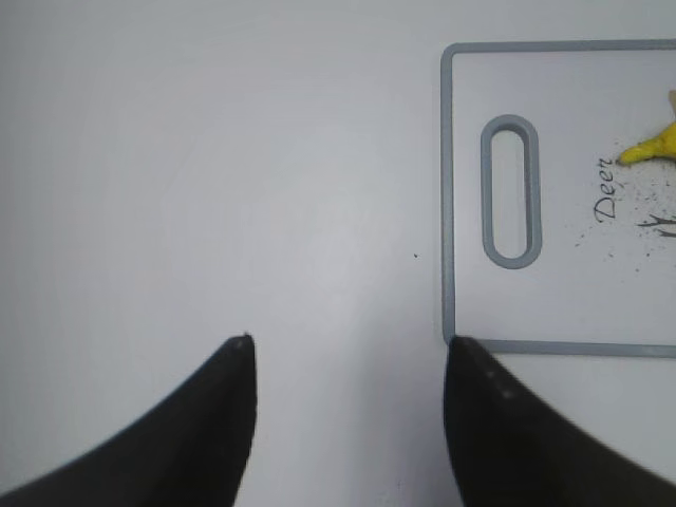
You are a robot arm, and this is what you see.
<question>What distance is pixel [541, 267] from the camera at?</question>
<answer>0.361 meters, roughly.</answer>
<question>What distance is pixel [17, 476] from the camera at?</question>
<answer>0.389 meters, roughly.</answer>
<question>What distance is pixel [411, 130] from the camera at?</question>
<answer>0.392 meters, roughly.</answer>
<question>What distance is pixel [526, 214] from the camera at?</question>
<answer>0.369 meters, roughly.</answer>
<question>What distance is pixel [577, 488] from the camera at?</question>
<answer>0.065 meters, roughly.</answer>
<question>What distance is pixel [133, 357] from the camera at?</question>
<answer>0.393 meters, roughly.</answer>
